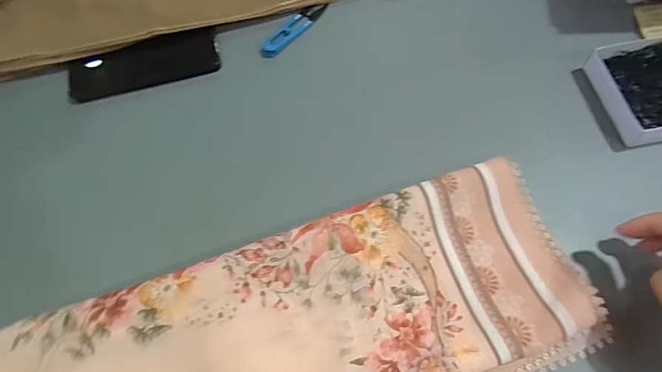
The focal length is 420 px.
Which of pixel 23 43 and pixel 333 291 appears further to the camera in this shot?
pixel 23 43

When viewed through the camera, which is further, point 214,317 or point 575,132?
point 575,132

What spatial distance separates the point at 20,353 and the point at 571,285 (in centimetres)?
44.9

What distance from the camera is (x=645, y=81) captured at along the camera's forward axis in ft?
1.409

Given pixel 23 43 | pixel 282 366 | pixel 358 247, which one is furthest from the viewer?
pixel 23 43

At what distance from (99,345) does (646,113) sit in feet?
1.811

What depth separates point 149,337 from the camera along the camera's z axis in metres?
0.346

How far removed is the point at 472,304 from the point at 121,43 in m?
0.468

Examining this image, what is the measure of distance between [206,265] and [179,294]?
1.27 inches

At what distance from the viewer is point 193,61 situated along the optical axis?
0.485 meters

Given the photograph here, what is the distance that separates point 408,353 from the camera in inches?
13.07

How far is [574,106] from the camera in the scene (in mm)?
440

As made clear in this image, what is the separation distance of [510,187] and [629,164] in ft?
0.450

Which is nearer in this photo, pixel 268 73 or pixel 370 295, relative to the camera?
pixel 370 295

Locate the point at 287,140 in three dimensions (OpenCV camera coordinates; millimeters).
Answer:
(-51, -53, 500)

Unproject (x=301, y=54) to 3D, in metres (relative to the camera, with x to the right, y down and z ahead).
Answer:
(-0.034, -0.153, 0.493)

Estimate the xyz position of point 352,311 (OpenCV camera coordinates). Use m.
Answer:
(0.018, 0.107, 0.351)

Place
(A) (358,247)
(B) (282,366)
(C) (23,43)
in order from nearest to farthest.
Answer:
(B) (282,366)
(A) (358,247)
(C) (23,43)

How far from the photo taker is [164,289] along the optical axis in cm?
35.3

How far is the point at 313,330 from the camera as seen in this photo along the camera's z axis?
0.343 meters

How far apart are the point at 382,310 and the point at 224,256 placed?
0.145 meters

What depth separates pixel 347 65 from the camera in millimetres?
494

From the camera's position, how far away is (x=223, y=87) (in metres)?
0.482
